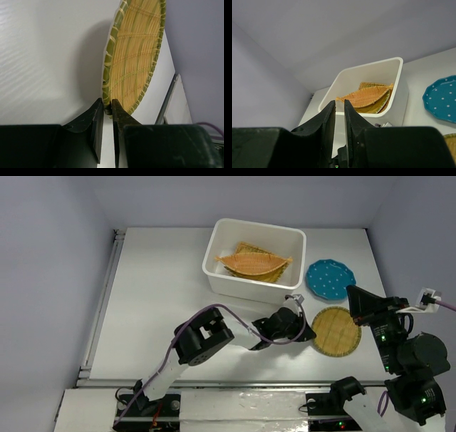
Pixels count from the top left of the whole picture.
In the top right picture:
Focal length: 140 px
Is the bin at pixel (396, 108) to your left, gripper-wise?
No.
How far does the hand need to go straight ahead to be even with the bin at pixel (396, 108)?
14.8 centimeters.
